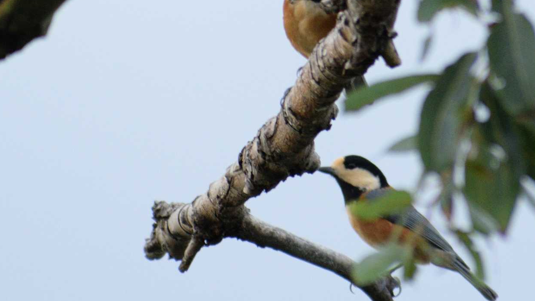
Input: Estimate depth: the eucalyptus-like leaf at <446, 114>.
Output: 77.8 centimeters
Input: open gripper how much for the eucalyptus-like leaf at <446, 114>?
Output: 2.5 centimeters
